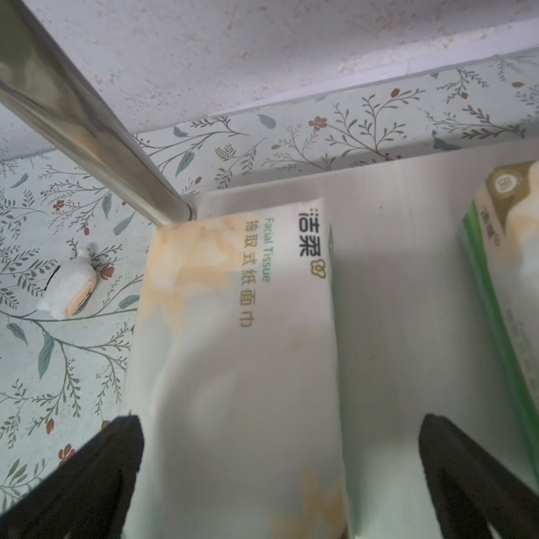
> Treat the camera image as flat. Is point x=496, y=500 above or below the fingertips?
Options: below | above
below
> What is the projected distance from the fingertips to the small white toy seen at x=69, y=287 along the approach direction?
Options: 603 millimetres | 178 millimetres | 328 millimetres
178 millimetres
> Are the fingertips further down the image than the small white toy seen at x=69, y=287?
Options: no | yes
yes
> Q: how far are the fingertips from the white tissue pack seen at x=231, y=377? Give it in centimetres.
2.7 centimetres
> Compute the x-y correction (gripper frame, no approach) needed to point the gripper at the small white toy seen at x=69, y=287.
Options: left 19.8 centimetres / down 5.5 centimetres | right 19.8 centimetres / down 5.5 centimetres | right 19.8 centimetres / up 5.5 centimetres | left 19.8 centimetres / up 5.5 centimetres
left 19.8 centimetres / down 5.5 centimetres
